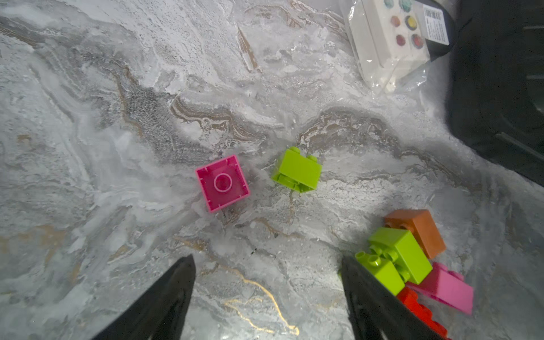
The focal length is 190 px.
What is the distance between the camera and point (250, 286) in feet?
0.486

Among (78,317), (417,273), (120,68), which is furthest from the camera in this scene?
(120,68)

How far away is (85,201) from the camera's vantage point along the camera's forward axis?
0.459 ft

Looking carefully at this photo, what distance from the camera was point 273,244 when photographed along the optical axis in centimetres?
15.9

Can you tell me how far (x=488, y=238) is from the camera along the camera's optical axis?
8.00 inches

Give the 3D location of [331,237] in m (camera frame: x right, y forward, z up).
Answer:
(0.057, 0.170, -0.064)

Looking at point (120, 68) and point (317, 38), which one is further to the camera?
point (317, 38)

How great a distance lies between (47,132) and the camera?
0.145 metres

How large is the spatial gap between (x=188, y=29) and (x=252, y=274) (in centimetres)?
22.2

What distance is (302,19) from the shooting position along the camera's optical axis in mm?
225

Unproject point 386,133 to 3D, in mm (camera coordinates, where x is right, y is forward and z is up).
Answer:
(130, 209, 29)

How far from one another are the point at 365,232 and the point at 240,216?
0.385ft

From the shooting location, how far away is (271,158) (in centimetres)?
17.7

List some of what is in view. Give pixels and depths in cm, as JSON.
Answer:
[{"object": "magenta brick", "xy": [223, 183], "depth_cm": 14.6}, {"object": "lime brick", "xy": [297, 170], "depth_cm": 14.5}]

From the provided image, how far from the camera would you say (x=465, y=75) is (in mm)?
222

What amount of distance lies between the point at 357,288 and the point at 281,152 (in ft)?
0.383

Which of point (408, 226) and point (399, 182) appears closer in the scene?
point (408, 226)

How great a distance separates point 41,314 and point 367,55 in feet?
1.093
